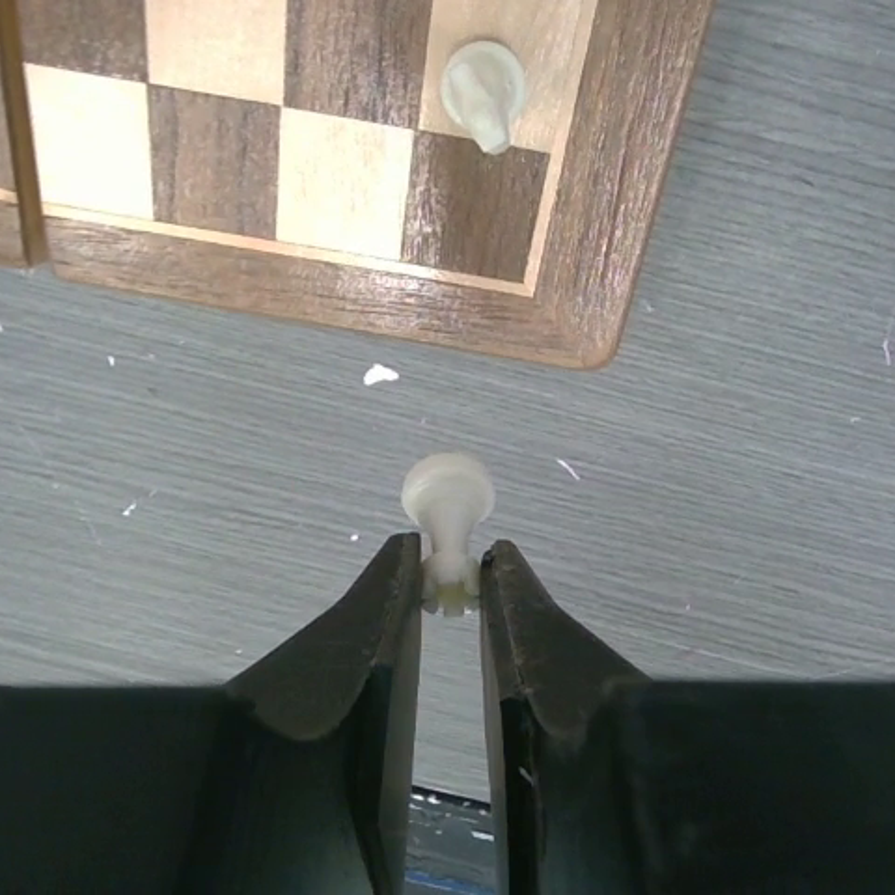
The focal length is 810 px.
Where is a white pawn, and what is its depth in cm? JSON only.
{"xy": [481, 79], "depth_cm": 15.6}
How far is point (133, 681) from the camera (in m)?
0.328
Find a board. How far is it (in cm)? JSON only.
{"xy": [267, 185], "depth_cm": 18.5}
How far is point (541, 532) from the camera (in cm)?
26.7
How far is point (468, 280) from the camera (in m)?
0.194
